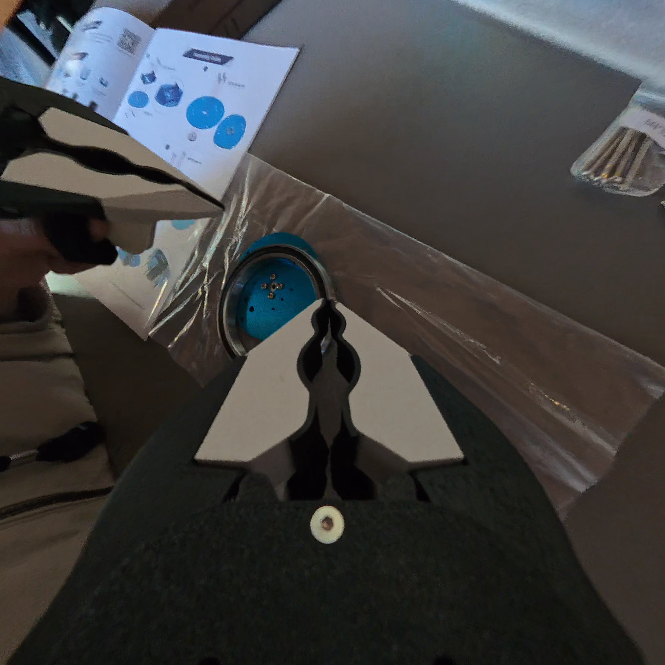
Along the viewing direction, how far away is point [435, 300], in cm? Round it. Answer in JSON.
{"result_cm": 17}

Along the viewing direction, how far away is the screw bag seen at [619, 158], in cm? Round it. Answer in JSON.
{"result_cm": 14}

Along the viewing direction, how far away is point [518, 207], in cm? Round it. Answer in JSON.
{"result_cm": 16}

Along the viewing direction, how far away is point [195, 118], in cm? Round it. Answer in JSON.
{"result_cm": 27}

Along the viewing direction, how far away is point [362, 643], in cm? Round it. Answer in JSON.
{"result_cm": 4}

